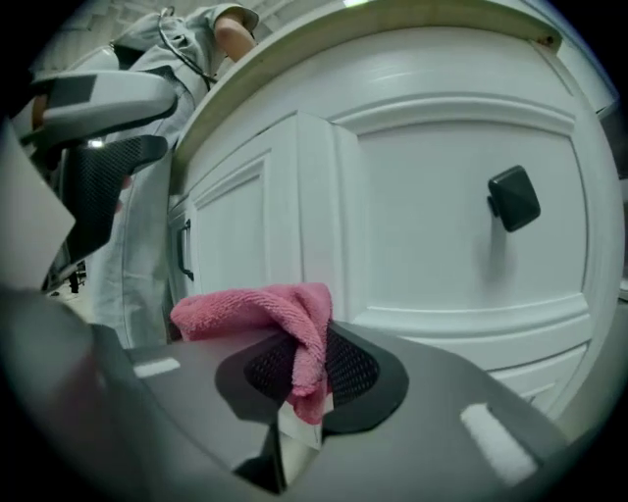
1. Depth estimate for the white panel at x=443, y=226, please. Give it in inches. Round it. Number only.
3
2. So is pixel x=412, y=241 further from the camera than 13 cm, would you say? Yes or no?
no
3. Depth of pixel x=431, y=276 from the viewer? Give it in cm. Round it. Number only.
8
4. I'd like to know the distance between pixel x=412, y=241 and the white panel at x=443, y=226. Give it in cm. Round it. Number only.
2
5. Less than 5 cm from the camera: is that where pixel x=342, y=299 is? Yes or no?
no
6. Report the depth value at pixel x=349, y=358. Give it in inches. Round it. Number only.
3
